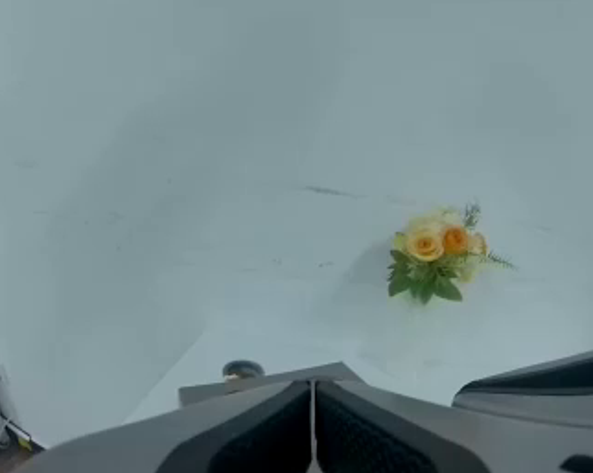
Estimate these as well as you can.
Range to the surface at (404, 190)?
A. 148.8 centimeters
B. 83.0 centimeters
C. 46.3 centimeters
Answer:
C.
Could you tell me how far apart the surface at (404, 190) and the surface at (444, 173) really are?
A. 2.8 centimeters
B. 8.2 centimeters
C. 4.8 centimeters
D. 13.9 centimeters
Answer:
B.
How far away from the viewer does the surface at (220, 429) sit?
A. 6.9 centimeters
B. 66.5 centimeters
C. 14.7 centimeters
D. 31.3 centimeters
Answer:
A.
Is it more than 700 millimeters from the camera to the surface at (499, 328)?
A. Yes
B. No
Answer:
B.
